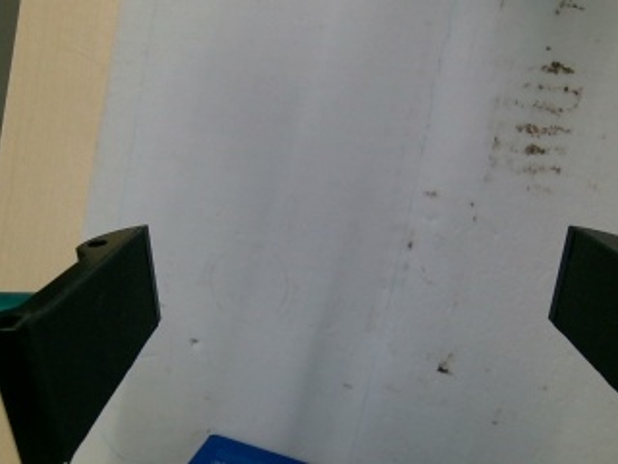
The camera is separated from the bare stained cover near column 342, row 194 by 25 centimetres.
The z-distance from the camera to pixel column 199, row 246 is 27 centimetres.
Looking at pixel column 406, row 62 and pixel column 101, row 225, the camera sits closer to pixel column 406, row 62.
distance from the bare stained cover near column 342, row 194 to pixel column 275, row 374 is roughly 12 centimetres
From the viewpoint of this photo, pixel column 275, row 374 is 26 centimetres away.
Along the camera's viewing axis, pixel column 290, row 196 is 25 centimetres out.
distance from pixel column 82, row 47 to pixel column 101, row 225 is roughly 13 centimetres
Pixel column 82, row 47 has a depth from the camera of 29 centimetres.
